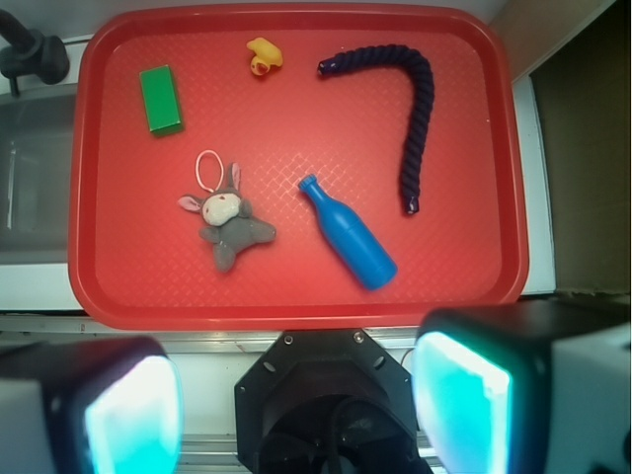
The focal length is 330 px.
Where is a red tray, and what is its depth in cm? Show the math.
Position in the image: (110, 267)
Opposite edges: (72, 166), (519, 166)
Size in the image = 519 - 72 = 447 px
Physical size: about 41.4 cm
Distance from the camera = focal length * physical size / size in the image = 330 * 41.4 / 447 = 30.6 cm
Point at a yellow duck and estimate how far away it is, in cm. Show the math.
Position in the image: (264, 56)
Opposite edges: (255, 39), (271, 70)
Size in the image = sqrt((271 - 255)^2 + (70 - 39)^2) = 35 px
Physical size: about 3.3 cm
Distance from the camera = focal length * physical size / size in the image = 330 * 3.3 / 35 = 31.1 cm
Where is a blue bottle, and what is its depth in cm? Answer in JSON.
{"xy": [349, 235], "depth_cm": 28.0}
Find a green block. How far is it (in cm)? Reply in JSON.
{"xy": [159, 100], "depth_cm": 29.7}
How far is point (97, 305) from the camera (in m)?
0.279
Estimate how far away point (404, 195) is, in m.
0.297
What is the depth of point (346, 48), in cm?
30.9
